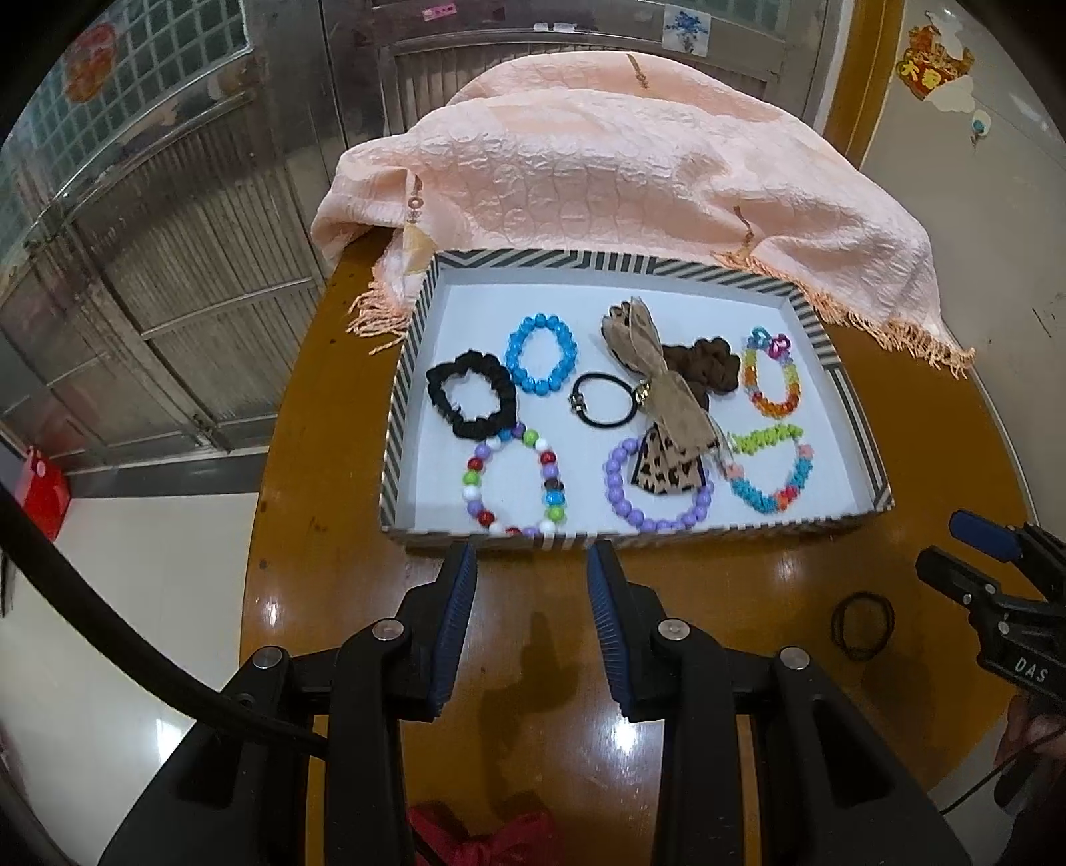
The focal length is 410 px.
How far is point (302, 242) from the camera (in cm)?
62.0
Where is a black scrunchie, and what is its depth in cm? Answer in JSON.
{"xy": [472, 362], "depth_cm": 27.4}
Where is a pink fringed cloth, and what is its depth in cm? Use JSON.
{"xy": [605, 151], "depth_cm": 28.6}
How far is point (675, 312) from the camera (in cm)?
32.0
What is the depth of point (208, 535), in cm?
102.5
